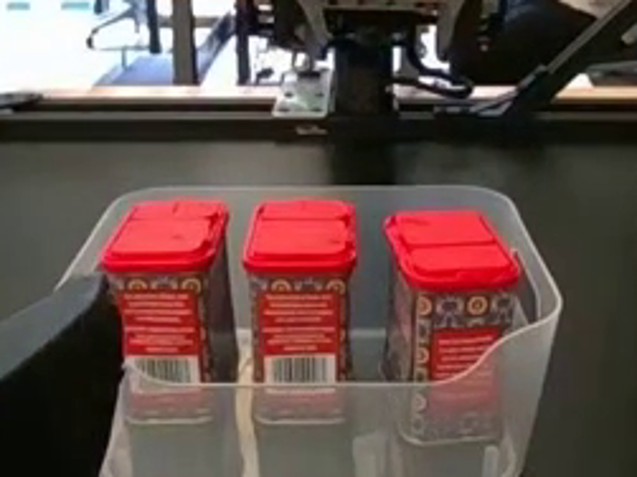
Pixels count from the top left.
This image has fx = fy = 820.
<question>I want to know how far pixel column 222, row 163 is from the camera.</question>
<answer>~596 mm</answer>
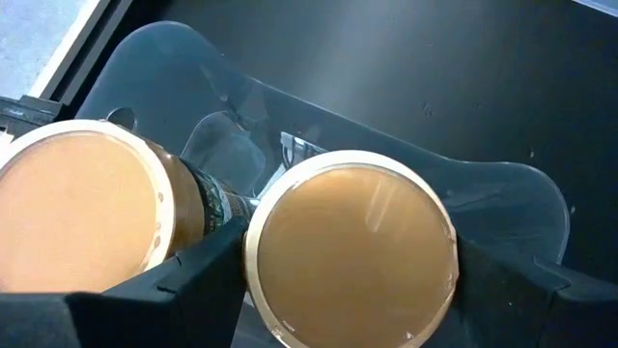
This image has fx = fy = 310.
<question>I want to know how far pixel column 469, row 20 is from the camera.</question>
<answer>~228 mm</answer>
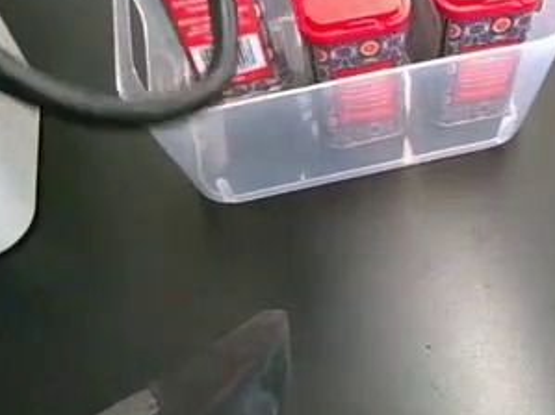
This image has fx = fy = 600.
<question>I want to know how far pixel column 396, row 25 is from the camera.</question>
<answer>~246 mm</answer>
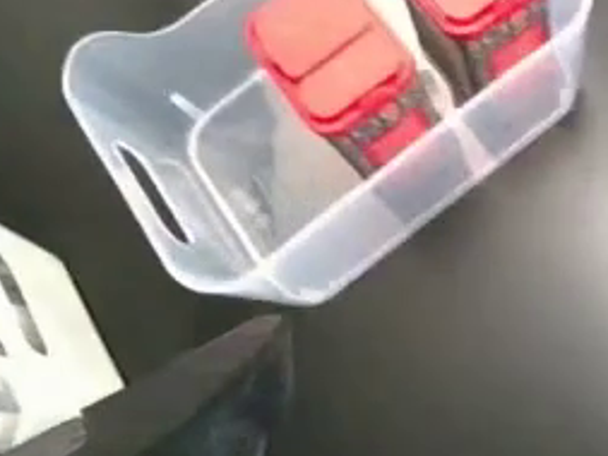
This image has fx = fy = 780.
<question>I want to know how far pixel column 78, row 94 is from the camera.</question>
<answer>~338 mm</answer>
